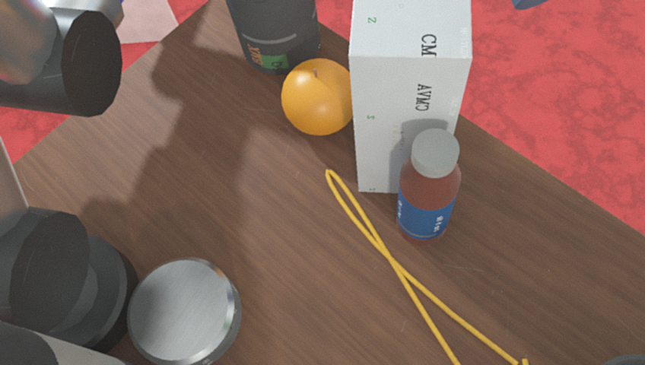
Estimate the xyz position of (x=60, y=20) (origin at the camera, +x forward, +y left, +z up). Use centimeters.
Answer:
(38.8, 18.3, 11.3)

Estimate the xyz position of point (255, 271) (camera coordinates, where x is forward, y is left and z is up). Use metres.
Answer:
(0.470, 0.056, -0.076)

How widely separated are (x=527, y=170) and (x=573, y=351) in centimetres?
15.4

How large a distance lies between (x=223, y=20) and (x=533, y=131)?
90.4cm

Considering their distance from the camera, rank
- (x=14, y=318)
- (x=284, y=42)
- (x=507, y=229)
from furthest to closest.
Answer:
1. (x=284, y=42)
2. (x=507, y=229)
3. (x=14, y=318)

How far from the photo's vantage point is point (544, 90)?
1.318 metres

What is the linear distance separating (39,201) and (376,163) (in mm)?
319

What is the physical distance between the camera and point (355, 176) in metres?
0.500

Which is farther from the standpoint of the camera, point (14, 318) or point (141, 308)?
point (141, 308)

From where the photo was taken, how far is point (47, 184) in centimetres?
52.5

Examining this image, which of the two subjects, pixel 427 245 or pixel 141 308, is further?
pixel 427 245

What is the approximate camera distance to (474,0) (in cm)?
145.3

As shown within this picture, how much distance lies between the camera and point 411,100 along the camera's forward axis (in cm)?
35.6

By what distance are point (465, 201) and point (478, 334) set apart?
0.113 m

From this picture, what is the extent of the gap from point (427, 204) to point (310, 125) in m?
0.143

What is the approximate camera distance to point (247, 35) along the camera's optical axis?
0.505m

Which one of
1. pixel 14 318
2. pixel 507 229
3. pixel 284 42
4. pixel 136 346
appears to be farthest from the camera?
pixel 284 42

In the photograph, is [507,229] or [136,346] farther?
[507,229]

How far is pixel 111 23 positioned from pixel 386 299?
0.309m

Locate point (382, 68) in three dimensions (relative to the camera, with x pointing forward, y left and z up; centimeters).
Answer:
(32.8, -3.5, 6.7)

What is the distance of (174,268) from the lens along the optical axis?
1.448 feet

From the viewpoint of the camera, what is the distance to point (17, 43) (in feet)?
1.146

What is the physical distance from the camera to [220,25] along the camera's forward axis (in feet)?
1.935
